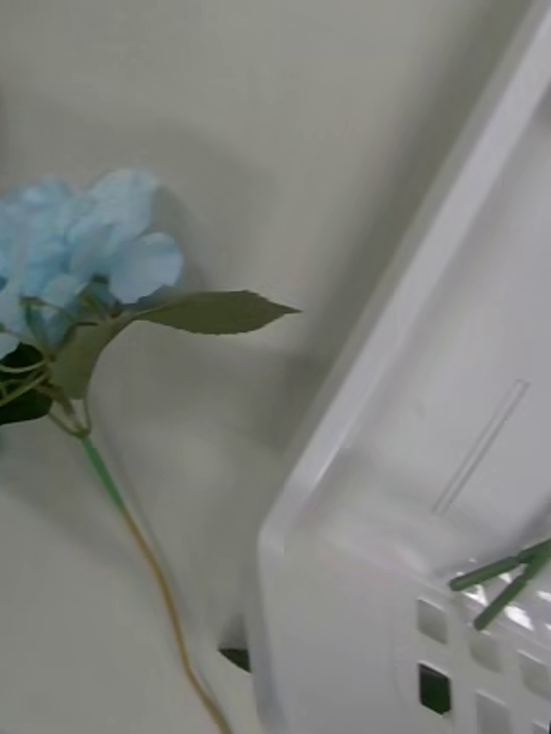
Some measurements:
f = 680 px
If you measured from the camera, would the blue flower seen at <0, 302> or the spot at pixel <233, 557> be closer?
the blue flower seen at <0, 302>
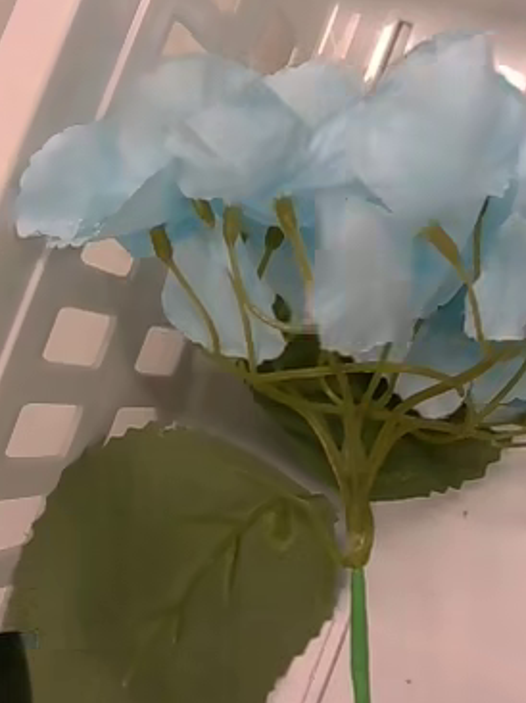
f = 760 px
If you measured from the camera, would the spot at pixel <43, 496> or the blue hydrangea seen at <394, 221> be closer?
the blue hydrangea seen at <394, 221>
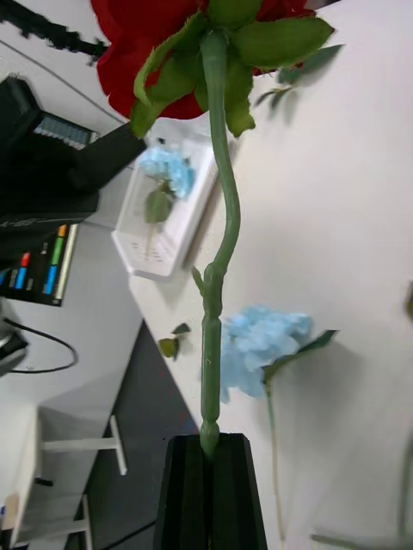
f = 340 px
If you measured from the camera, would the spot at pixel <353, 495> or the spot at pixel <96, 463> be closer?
the spot at pixel <353, 495>
